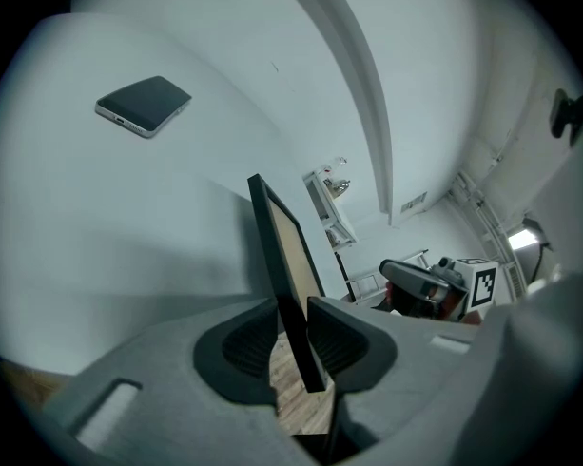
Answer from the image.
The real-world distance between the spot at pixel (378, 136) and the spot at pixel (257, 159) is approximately 1294 millimeters.
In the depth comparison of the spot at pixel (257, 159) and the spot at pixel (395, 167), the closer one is the spot at pixel (257, 159).
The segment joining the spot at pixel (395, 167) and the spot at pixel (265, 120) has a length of 1332 millimeters.
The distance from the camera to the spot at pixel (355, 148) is 1097 millimeters.
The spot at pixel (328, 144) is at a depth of 1019 millimeters.
